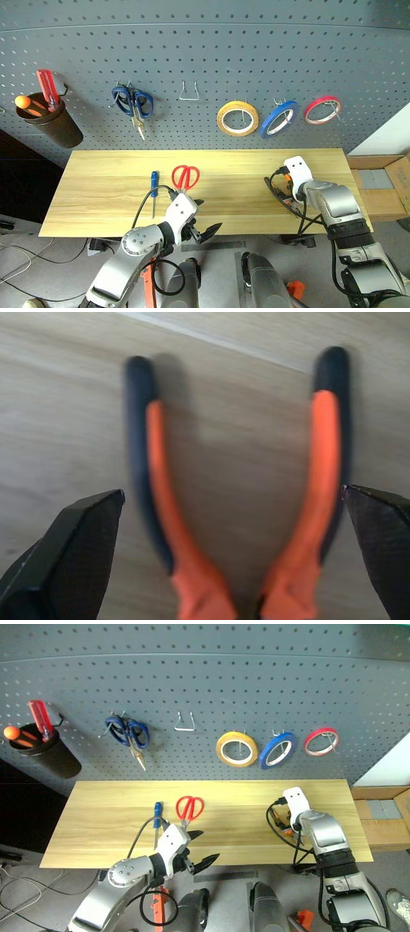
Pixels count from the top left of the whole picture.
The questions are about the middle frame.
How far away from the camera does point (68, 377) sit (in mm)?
131

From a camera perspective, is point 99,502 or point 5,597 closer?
point 5,597

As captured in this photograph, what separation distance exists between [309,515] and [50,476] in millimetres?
105

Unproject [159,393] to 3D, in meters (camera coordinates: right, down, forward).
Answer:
(-0.019, -0.030, 0.133)

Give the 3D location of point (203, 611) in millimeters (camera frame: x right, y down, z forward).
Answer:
(0, 53, 116)

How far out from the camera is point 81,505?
0.080m

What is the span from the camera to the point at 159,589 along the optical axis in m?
0.133

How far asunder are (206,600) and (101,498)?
5.7 centimetres

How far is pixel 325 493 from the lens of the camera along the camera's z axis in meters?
0.120

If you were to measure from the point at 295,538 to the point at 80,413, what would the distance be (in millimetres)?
100

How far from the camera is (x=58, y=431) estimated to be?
0.428ft

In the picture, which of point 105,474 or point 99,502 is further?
point 105,474

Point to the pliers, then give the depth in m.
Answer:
[300, 539], 0.120 m

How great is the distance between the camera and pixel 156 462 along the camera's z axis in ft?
0.387

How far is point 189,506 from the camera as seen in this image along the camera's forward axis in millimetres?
132

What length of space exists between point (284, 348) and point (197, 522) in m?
0.084

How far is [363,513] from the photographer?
90mm

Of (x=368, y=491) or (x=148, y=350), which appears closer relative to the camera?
(x=368, y=491)
